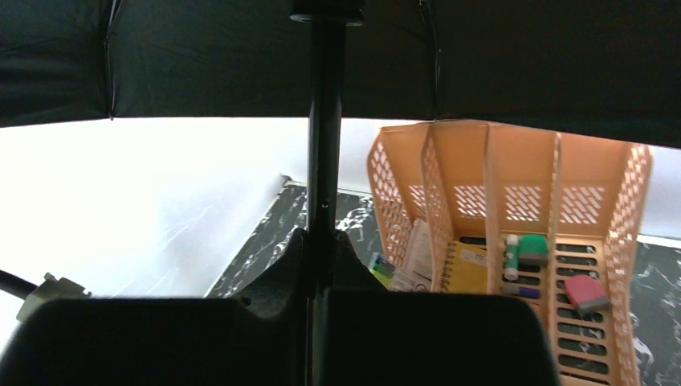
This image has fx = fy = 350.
Query: Based on this photo, what's the distance between the spot at pixel [13, 163] and the spot at pixel [280, 169]?
A. 106.4 centimeters
B. 58.5 centimeters
Result: B
Query: I want to know how far the spot at pixel [396, 177] is from the spot at pixel [570, 187].
A. 18.5 centimeters
B. 26.1 centimeters
C. 36.8 centimeters
Result: B
Query: Please tell me the depth of the spot at pixel [396, 177] as seen from the camera.
A. 32.2 centimeters
B. 110.4 centimeters
C. 204.4 centimeters
D. 59.7 centimeters
Result: D
Query: Depth comparison between the spot at pixel [99, 263] and the spot at pixel [280, 169]: which is farther?
A. the spot at pixel [280, 169]
B. the spot at pixel [99, 263]
Result: A
Query: Estimate the distance from the camera to the spot at pixel [285, 157].
A. 176.0 centimeters
B. 95.7 centimeters
C. 323.7 centimeters
D. 595.4 centimeters
Result: B
Query: distance between the spot at pixel [285, 157] and the spot at pixel [99, 263]?
A. 48.9 centimeters
B. 103.6 centimeters
Result: A
